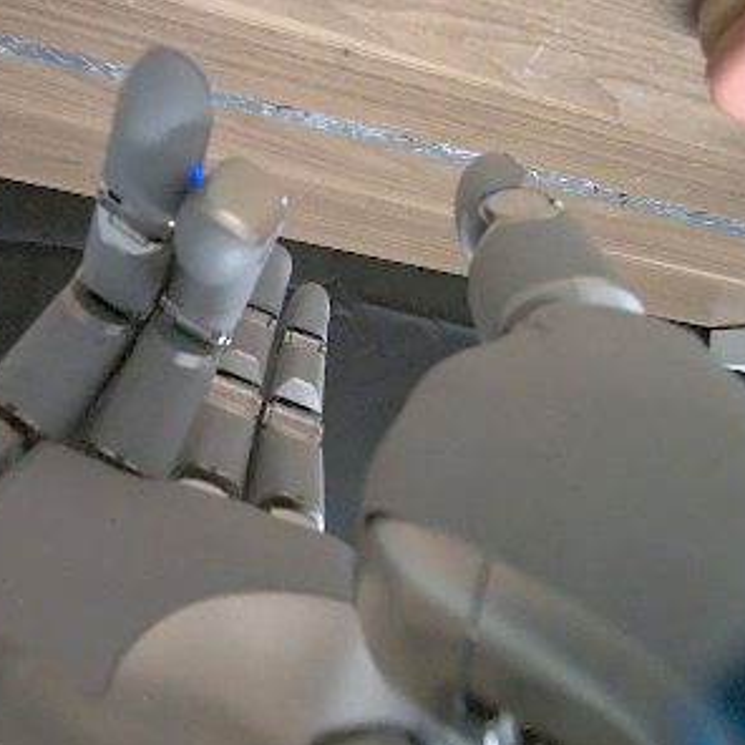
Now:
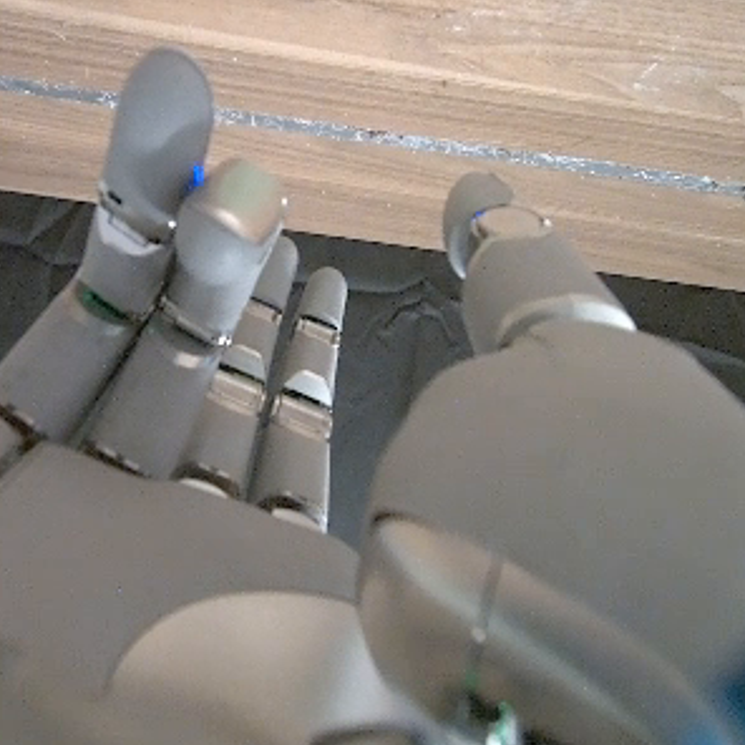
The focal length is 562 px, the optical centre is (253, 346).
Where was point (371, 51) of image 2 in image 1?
[271, 5]
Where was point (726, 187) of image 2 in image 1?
[606, 193]
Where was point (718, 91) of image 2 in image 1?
[598, 84]
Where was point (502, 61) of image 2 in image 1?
[400, 30]
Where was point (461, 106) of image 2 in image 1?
[364, 82]
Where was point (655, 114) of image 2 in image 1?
[543, 106]
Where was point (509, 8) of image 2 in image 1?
out of view
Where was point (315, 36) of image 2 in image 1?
out of view
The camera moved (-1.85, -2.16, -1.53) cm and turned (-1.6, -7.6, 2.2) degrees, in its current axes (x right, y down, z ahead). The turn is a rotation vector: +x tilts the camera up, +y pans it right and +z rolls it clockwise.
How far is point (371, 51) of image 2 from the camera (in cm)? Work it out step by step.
Same point in image 1: (271, 5)
Lens distortion: small, but non-square pixels can throw off triangulation
Depth by eye ~ 25.2 cm
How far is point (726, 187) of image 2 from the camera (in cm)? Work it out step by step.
Same point in image 1: (606, 193)
Lens distortion: small, but non-square pixels can throw off triangulation
Depth by eye ~ 35.8 cm
